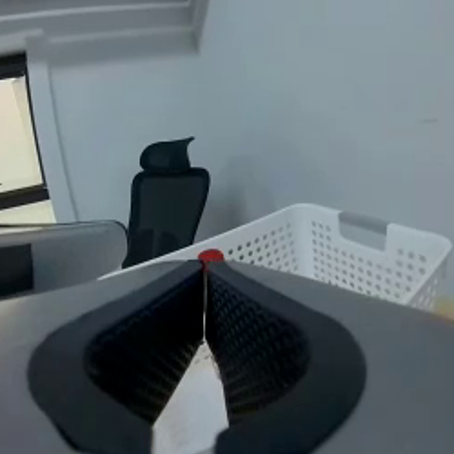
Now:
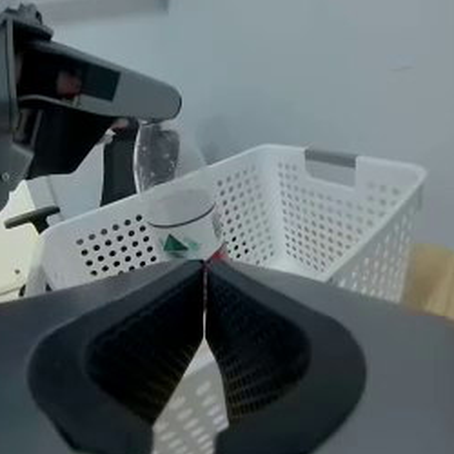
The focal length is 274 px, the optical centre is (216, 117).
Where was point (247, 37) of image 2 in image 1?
[276, 82]
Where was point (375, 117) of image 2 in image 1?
[397, 164]
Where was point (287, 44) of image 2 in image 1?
[314, 91]
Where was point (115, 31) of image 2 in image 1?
[147, 70]
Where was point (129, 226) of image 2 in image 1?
hidden
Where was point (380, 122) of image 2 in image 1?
[403, 169]
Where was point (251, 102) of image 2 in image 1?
[278, 144]
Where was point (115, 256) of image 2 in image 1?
hidden
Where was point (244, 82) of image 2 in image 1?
[271, 125]
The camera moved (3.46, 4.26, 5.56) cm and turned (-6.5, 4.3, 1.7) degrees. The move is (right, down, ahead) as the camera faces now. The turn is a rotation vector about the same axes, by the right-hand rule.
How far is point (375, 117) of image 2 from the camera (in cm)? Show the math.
In image 1: (397, 164)
Lens distortion: too large to triangulate
Depth by eye ≈ 74.7 cm
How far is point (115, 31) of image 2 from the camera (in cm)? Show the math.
In image 1: (147, 70)
Lens distortion: too large to triangulate
Depth by eye ≈ 151.5 cm
